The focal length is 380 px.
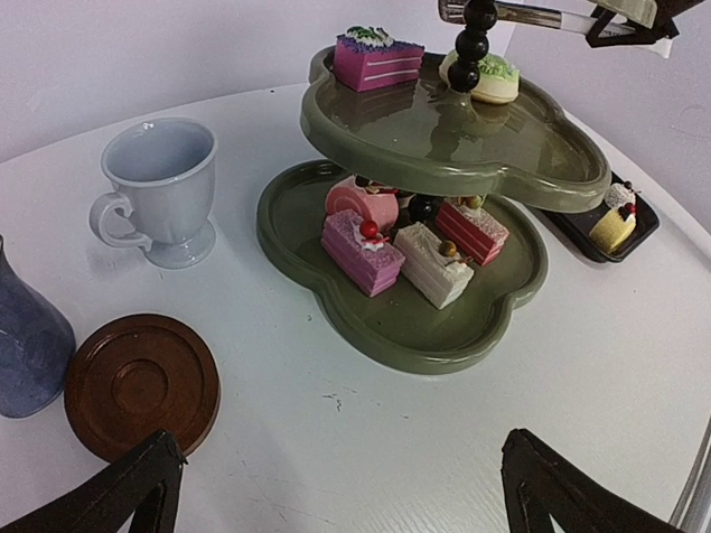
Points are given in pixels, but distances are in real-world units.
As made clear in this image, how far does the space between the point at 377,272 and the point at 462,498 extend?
0.561 ft

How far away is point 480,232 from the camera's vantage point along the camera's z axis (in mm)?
330

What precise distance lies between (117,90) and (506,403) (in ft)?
1.814

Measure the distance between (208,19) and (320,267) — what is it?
369 millimetres

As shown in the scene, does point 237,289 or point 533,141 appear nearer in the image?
point 533,141

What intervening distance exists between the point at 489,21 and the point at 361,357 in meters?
0.248

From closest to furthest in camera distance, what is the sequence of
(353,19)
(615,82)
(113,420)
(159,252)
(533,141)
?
(113,420) → (533,141) → (159,252) → (353,19) → (615,82)

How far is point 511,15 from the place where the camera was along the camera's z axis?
322mm

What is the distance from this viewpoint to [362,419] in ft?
0.778

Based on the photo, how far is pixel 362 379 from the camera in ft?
0.842

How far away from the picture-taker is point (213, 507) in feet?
0.597

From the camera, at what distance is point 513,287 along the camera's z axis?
0.331 m

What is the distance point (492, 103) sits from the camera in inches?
10.81

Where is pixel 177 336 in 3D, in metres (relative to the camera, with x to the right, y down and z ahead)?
(-0.122, 0.049, 0.239)

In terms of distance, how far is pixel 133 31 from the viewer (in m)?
0.349

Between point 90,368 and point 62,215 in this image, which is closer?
point 90,368

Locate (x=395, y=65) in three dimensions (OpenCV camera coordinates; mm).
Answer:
(32, -154, 263)

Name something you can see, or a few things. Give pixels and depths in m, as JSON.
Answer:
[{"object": "pale mug", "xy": [165, 188], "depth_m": 0.216}, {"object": "dark blue mug", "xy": [25, 334], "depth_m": 0.170}, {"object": "brown saucer", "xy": [140, 384], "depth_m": 0.214}]
